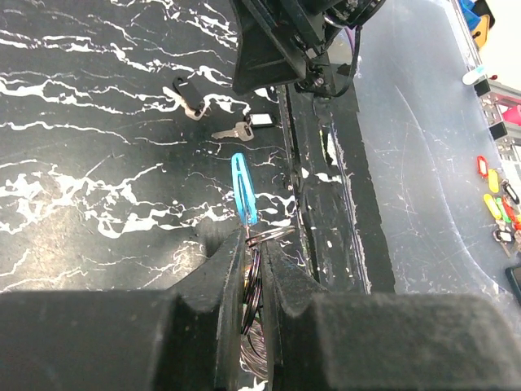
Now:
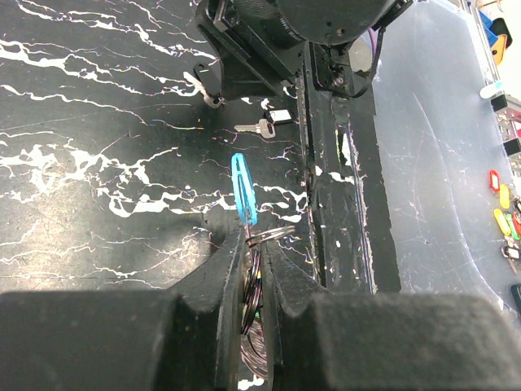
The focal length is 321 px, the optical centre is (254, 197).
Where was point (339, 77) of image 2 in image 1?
[320, 78]
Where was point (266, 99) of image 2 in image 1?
[248, 106]
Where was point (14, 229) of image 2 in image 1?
[5, 260]
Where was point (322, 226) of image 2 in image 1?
[313, 227]
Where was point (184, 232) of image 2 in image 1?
[174, 247]
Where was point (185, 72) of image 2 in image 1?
[164, 88]
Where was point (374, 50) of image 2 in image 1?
[352, 48]
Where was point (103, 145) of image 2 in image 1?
[88, 168]
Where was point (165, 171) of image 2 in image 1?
[151, 188]
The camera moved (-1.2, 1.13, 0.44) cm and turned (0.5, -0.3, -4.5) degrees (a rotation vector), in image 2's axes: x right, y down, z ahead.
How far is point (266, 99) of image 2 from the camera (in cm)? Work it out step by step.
Same point in image 1: (248, 106)
Lens distortion: small
Without the rotation = (248, 106) rotated by (-0.5, 0.3, 4.5) degrees = (257, 109)
Disparity in y = 109 − 99 = 10 px
Pixels from centre = 109 − 197 = -88 px
Depth = (focal length × move down − pixels from centre × move ahead) ÷ disparity = (321 × 1.13 − (-88) × 0.44) ÷ 10 = (362.73 − (-38.72)) ÷ 10 = 401.45 ÷ 10 = 40.1 cm
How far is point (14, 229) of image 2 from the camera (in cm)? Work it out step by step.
Same point in image 1: (5, 260)
Lens distortion: small
Without the rotation = (5, 260) rotated by (-0.5, 0.3, 4.5) degrees = (3, 243)
Disparity in y = 243 − 229 = 14 px
Pixels from centre = 243 − 197 = 46 px
Depth = (focal length × move down − pixels from centre × move ahead) ÷ disparity = (321 × 1.13 − 46 × 0.44) ÷ 14 = (362.73 − 20.24) ÷ 14 = 342.49 ÷ 14 = 24.5 cm
